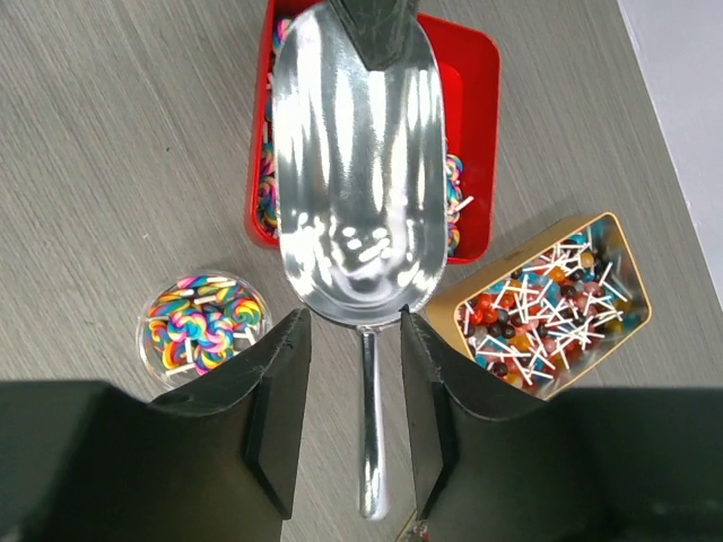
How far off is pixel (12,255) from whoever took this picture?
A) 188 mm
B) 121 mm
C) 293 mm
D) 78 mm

C)

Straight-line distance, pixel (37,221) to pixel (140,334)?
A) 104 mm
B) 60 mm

A)

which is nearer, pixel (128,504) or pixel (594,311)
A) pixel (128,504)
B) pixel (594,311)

A)

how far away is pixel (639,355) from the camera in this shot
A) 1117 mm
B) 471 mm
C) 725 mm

B)

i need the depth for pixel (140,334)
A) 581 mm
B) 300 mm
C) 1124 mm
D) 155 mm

B)

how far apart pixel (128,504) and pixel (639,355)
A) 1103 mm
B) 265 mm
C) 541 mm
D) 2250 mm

C)

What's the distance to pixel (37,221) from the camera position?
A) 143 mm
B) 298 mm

B)

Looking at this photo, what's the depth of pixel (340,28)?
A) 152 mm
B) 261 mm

A)

